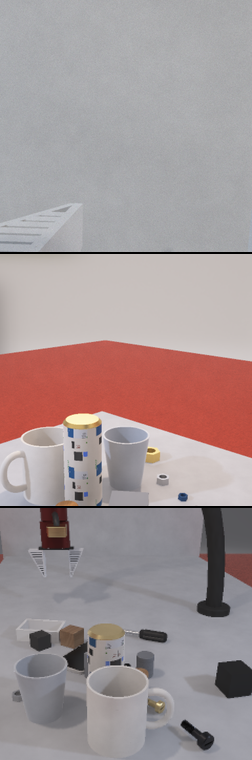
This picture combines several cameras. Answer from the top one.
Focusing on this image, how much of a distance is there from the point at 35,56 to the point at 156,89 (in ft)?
0.270

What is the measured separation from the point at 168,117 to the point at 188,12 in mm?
68

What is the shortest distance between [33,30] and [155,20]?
80 mm

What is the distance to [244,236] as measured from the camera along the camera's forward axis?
0.204m

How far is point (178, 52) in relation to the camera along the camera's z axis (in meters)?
0.196

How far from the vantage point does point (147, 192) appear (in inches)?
8.14

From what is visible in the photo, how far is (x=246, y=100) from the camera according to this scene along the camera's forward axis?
19.5 centimetres

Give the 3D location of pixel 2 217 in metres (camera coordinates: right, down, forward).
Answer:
(-0.086, 0.064, 0.217)

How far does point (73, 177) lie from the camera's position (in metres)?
0.210

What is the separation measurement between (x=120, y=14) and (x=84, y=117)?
7.1cm

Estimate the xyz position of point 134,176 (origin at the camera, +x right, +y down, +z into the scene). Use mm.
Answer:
(6, 35, 207)

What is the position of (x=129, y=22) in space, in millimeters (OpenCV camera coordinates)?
(2, -67, 197)

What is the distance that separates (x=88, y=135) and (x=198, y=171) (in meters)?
0.079

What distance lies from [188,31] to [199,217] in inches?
4.92

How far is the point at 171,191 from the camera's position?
0.205 m

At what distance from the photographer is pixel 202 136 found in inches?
7.88

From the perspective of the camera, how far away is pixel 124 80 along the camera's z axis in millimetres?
201

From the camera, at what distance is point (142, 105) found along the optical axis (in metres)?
0.201
